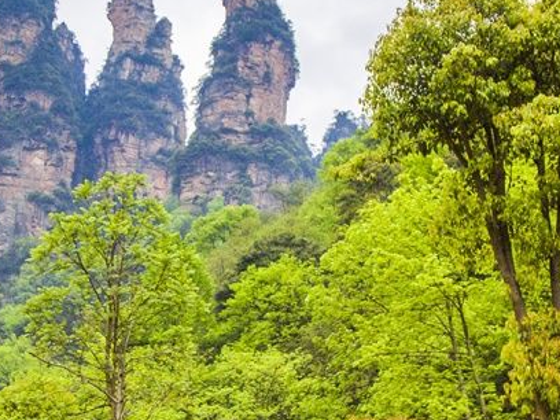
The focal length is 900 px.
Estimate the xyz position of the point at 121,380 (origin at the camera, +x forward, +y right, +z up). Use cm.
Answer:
(1701, -305, -329)

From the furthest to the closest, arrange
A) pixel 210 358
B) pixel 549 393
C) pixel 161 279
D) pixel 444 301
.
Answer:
1. pixel 210 358
2. pixel 444 301
3. pixel 161 279
4. pixel 549 393

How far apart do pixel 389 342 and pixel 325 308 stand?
3.50 meters

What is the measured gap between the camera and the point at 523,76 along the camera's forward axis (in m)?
12.4

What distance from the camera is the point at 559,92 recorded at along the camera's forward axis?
12546 millimetres

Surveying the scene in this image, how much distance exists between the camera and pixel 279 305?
39655mm

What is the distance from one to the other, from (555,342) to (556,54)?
3768 millimetres

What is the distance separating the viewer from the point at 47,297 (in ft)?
55.4

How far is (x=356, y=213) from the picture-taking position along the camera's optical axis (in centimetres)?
3967

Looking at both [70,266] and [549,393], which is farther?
[70,266]

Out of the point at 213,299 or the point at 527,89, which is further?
the point at 213,299

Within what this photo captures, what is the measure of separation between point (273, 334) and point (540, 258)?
2658 cm

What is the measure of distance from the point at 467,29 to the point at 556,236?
3008mm

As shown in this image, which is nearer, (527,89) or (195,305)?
(527,89)

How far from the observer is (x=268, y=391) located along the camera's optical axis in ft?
101

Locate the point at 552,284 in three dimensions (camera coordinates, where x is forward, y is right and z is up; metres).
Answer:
(12.57, 3.63, -1.02)

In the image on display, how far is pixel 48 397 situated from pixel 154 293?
207 inches

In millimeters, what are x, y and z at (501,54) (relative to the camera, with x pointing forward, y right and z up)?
(12377, 2884, 2038)

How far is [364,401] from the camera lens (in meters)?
25.1

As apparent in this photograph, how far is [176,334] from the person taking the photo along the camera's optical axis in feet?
62.8

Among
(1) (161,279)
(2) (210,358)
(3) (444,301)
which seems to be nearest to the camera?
(1) (161,279)

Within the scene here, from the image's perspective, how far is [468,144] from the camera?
41.9ft

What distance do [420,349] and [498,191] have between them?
32.3 feet
